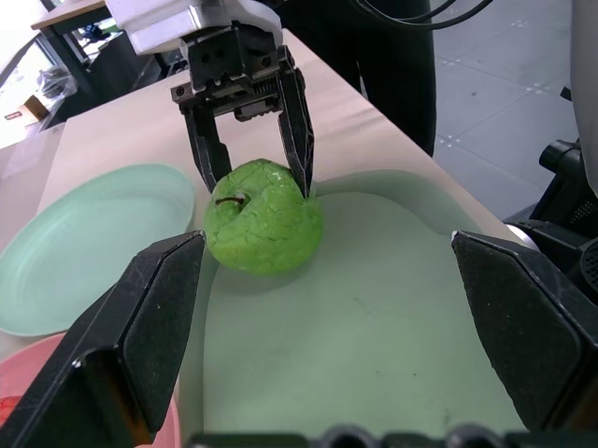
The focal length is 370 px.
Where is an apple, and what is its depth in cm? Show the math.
Pixel: (263, 229)
Endpoints: (220, 179), (298, 265)
Span in the image = √((298 - 220)² + (265 - 179)²) = 116 px
Actual span ≈ 7.3 cm
Depth = focal length · actual span / span in the image = 370 · 7.3 / 116 = 23.3 cm
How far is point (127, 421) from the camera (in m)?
0.06
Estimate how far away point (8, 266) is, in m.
0.34
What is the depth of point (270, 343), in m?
0.22
